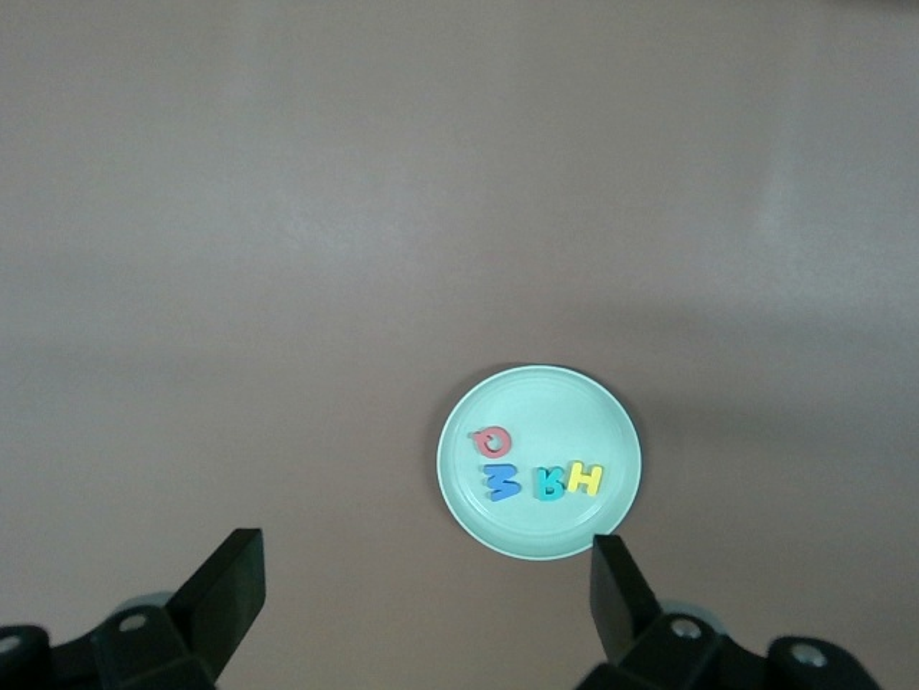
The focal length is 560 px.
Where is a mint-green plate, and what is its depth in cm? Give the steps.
Pixel: (560, 417)
Edges: (470, 531), (609, 392)
Size in the image = √((609 − 470)² + (531 − 392)²) = 197 px
True size ≈ 20.0 cm
Distance = focal length × true size ÷ size in the image = 560 × 20.0 ÷ 197 = 56.9 cm
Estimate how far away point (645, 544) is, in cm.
57.9
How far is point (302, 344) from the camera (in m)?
0.575
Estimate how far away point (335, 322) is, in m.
0.570
